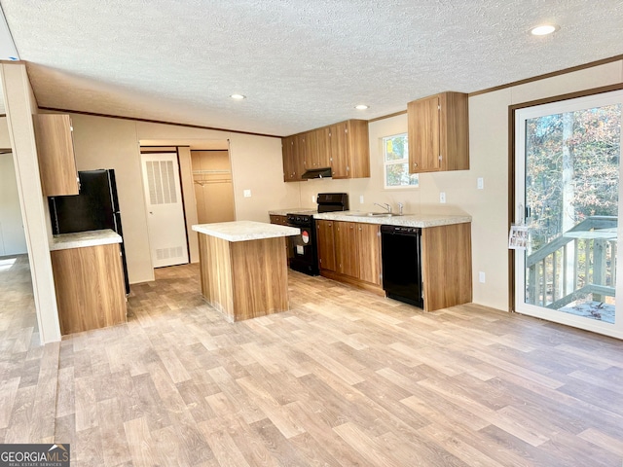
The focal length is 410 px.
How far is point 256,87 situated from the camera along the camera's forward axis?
13.2 ft

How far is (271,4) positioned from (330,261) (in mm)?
3764

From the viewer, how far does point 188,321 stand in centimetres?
412

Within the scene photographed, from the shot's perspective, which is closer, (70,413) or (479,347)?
(70,413)

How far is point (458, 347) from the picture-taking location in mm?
3158

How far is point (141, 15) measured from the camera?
7.98ft

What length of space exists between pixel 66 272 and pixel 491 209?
4.11 meters

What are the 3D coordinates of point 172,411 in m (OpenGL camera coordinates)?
(-0.83, -1.07, -2.44)

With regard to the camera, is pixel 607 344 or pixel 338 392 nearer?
pixel 338 392

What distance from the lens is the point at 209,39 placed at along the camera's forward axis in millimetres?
2768

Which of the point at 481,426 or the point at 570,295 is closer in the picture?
the point at 481,426

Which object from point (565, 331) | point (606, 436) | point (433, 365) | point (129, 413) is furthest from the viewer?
point (565, 331)

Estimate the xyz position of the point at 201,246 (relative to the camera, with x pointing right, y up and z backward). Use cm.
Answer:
(-134, -16, -494)

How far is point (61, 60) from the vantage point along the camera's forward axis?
3.33m

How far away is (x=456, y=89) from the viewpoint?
154 inches

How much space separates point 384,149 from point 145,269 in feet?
12.8

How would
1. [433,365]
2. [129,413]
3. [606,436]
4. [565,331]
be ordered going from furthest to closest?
[565,331] → [433,365] → [129,413] → [606,436]

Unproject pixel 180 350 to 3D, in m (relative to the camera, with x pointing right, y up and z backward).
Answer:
(-1.08, -0.97, -3.36)

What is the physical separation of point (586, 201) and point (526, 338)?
121 centimetres

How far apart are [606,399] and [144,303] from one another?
4.51 m

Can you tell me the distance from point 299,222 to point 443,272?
98.1 inches

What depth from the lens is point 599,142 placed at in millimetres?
3188

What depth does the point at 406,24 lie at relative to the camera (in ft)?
8.07
